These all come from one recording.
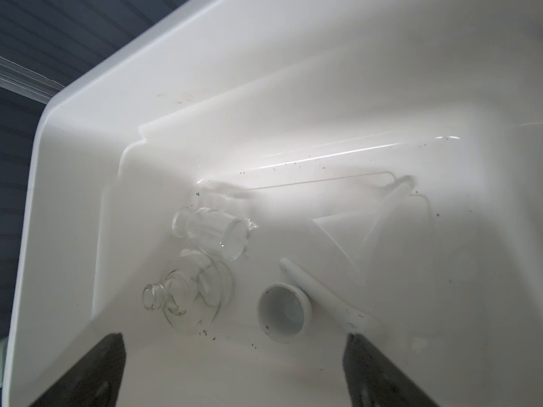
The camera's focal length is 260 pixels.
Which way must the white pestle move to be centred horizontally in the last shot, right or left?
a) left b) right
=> a
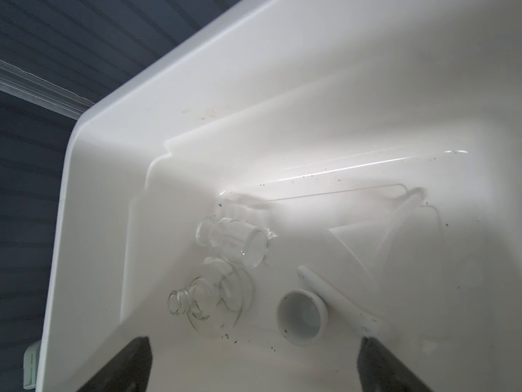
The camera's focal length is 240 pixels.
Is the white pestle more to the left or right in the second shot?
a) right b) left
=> a
